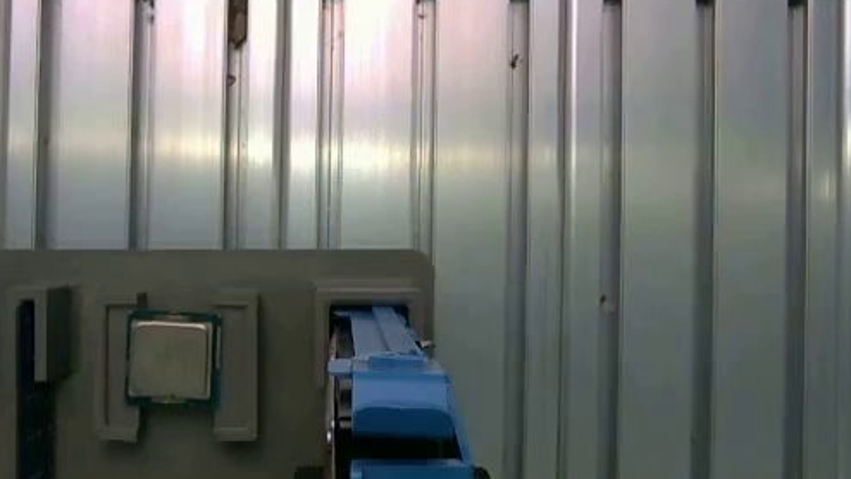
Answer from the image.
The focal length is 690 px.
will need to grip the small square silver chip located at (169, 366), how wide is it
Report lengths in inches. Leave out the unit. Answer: 1.3
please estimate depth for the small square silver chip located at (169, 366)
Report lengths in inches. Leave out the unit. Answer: 10.5
